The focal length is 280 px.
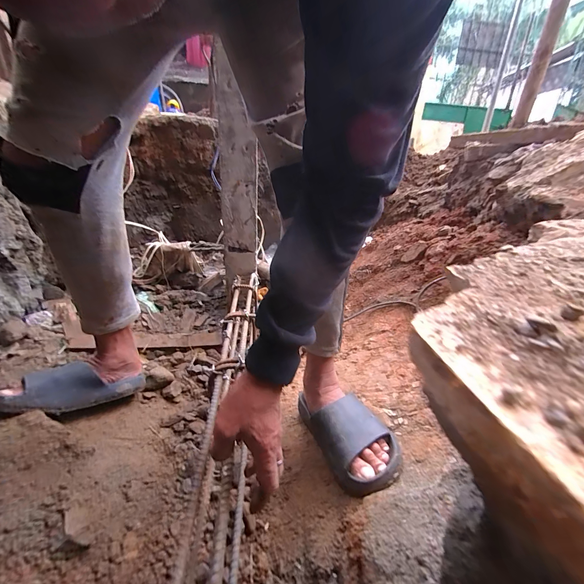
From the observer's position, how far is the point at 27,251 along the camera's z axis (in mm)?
778

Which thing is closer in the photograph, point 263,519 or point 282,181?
point 282,181

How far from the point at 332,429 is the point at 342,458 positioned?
0.144ft

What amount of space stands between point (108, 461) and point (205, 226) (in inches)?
47.00

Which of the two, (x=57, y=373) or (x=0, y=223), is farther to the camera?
(x=0, y=223)

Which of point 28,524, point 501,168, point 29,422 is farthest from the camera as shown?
point 501,168

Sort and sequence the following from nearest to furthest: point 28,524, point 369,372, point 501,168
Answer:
point 28,524, point 369,372, point 501,168

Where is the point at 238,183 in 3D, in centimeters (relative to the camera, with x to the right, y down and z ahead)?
(-15.4, -31.0, 80.8)

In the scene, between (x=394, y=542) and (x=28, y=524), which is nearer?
(x=394, y=542)

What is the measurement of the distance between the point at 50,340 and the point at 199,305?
0.43m

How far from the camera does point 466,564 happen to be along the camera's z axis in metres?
0.12

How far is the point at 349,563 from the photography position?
327 mm

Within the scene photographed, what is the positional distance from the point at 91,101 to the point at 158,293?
28.89 inches

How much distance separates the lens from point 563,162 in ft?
2.35

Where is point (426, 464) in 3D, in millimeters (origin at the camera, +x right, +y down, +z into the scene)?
(199, 255, 418)

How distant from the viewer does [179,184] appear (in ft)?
4.55

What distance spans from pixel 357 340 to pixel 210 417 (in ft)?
1.65

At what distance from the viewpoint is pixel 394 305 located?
2.761 ft

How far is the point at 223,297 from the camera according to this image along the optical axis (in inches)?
44.10

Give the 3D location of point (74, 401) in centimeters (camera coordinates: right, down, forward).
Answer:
(-40.6, 20.5, 52.9)

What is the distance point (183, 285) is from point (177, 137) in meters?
0.73

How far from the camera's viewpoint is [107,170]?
435mm

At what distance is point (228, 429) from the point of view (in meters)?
0.29
